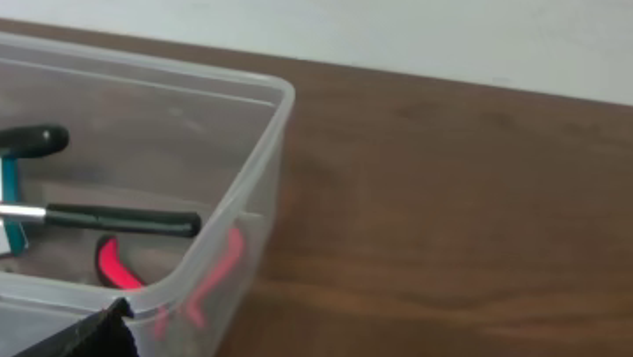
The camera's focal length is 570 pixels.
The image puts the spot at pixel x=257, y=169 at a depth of 10.8 inches.
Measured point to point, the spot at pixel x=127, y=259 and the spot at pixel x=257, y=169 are 5.1 inches apart.
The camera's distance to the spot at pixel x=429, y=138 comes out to 19.7 inches.
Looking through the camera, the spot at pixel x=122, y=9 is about 24.5 inches away.
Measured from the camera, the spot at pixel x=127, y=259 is 14.2 inches away.
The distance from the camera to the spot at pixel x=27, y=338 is 9.0 inches.
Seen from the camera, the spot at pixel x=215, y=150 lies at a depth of 14.9 inches.
